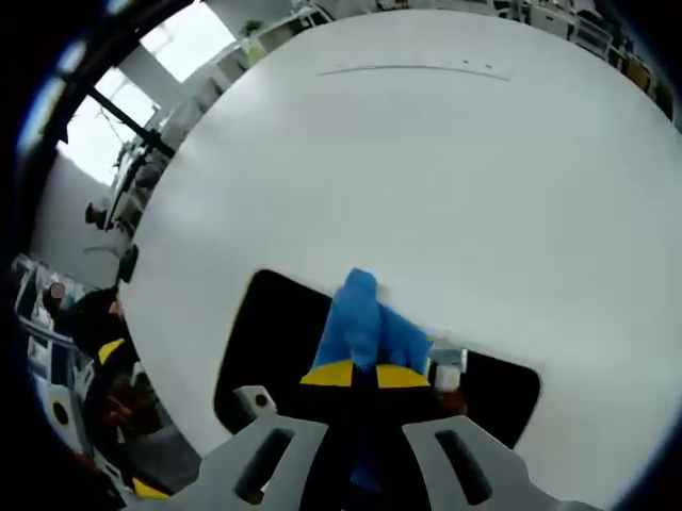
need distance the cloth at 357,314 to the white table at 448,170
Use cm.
12.9cm.

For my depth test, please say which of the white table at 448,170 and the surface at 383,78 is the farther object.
The surface at 383,78.

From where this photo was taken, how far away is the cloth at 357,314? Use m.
0.116m.

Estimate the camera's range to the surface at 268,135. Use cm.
25.6cm.

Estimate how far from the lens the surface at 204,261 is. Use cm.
21.9cm.

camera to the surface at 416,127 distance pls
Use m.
0.181m.

